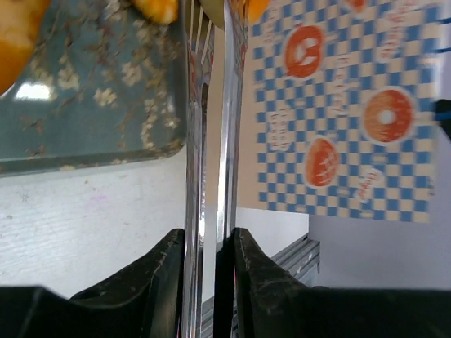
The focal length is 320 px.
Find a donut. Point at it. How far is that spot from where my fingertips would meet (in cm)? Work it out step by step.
Where the fingertips would meet: pixel (209, 235), depth ≈ 14.9 cm
Donut: pixel (387, 117), depth ≈ 29.1 cm
Ahead = object depth - fingertip depth = 29.1 - 14.9 = 14.2 cm
Right of the fingertips ≈ 15.7 cm
Down from the fingertips ≈ -9.1 cm
Straight-line distance = √(ahead² + right² + down²) = √(14.2² + 15.7² + (-9.1)²) = 23.0 cm
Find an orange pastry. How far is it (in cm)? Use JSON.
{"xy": [1, 26], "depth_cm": 19.9}
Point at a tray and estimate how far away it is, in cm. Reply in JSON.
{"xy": [95, 100], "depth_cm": 31.4}
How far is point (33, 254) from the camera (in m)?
0.285
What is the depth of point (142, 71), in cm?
35.8
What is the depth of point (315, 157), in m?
0.344
